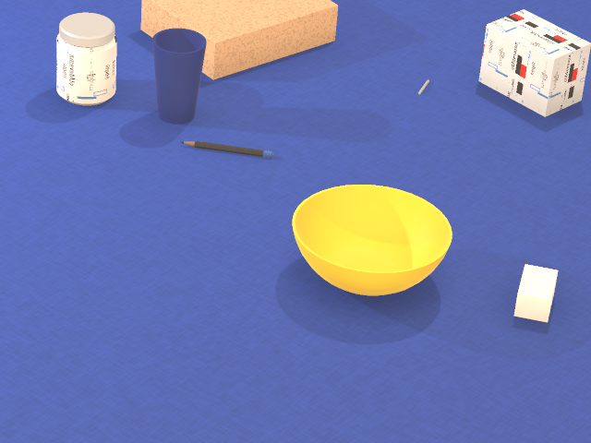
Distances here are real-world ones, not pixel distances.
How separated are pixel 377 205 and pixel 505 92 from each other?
0.392m

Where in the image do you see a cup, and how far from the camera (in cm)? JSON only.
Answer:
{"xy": [177, 73], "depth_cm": 236.9}

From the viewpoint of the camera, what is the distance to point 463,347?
2072 millimetres

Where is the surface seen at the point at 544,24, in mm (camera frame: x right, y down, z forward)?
(319, -253, 2526)

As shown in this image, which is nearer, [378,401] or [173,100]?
[378,401]

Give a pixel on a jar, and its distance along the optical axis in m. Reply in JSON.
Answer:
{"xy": [86, 59], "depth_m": 2.396}

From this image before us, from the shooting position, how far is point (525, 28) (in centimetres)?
251.4

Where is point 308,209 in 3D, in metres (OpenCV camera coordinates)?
(0.015, -0.013, 2.180)

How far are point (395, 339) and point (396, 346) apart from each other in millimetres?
13

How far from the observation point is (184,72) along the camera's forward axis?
7.773ft

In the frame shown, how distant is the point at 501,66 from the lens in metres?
2.522

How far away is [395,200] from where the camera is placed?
7.252 ft

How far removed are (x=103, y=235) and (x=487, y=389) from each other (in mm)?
476

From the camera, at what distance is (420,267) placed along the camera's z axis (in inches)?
81.96

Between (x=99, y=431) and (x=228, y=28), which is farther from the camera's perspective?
(x=228, y=28)

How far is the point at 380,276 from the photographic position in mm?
2071

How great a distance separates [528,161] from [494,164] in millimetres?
44

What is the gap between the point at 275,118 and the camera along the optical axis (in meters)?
2.445

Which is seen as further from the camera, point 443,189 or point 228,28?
point 228,28
